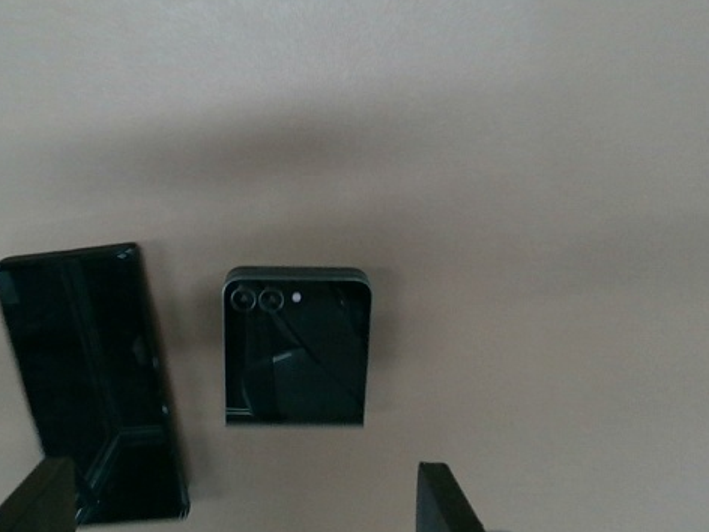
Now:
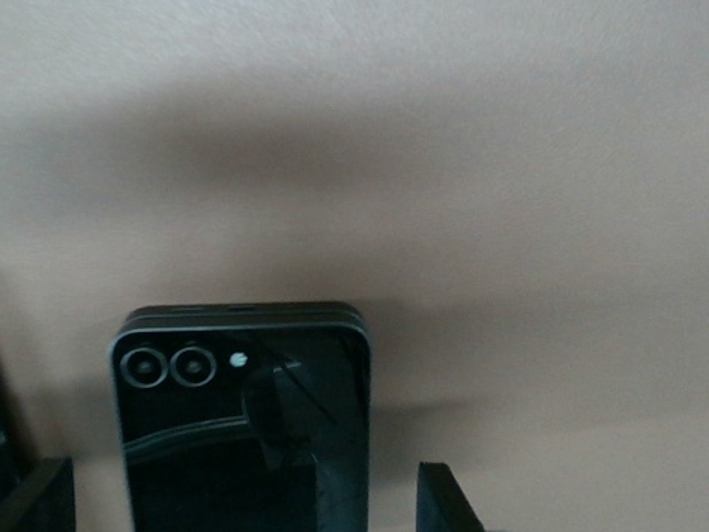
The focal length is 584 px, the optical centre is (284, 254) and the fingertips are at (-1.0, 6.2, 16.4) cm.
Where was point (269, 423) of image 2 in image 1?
[311, 332]
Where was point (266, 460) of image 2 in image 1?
[309, 352]
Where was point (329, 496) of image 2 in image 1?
[342, 382]
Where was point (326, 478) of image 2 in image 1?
[341, 370]
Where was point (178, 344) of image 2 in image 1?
[262, 287]
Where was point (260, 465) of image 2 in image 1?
[304, 360]
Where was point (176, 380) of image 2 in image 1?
[261, 307]
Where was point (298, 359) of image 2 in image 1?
[331, 299]
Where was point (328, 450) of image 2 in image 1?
[344, 353]
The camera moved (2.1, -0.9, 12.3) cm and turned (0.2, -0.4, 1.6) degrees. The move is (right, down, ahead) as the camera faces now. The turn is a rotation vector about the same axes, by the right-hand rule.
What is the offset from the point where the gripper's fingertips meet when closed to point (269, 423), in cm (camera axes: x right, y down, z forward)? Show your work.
Match in image 1: (311, 332)
Lens distortion: small
Corrected for the turn = (311, 332) rotated by (-0.2, 0.4, -1.6) degrees = (317, 333)
Parallax in y = 333 - 423 = -90 px
Pixels from centre = 333 - 254 = 79 px
Depth = (focal length · move down - pixels from centre · move ahead) / parallax = (584 · (-0.9) - 79 · 12.3) / (-90) = (-525.6 - 971.7) / (-90) = -1497.3 / (-90) = 16.6 cm
Right of the camera = (x - centre x) · depth / focal length = (269 - 284) · 16.6 / 584 = -0.4 cm
Down from the camera = (y - centre y) · depth / focal length = (423 - 254) · 16.6 / 584 = 4.8 cm
Offset = (right, down, depth) - fingertips = (-0.4, 4.8, 16.6) - (-1.0, 6.2, 16.4) = (0.6, -1.4, 0.2) cm
Between the fingers? maybe
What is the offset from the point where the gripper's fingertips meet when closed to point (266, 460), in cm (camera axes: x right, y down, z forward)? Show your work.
Match in image 1: (309, 352)
Lens distortion: small
Corrected for the turn = (309, 352) rotated by (-0.2, 0.4, -1.6) degrees = (316, 353)
Parallax in y = 353 - 460 = -107 px
Pixels from centre = 353 - 254 = 99 px
Depth = (focal length · move down - pixels from centre · move ahead) / parallax = (584 · (-0.9) - 99 · 12.3) / (-107) = (-525.6 - 1217.7) / (-107) = -1743.3 / (-107) = 16.3 cm
Right of the camera = (x - centre x) · depth / focal length = (266 - 284) · 16.3 / 584 = -0.5 cm
Down from the camera = (y - centre y) · depth / focal length = (460 - 254) · 16.3 / 584 = 5.7 cm
Offset = (right, down, depth) - fingertips = (-0.5, 5.7, 16.3) - (-1.0, 6.2, 16.4) = (0.5, -0.5, -0.1) cm
Between the fingers? yes
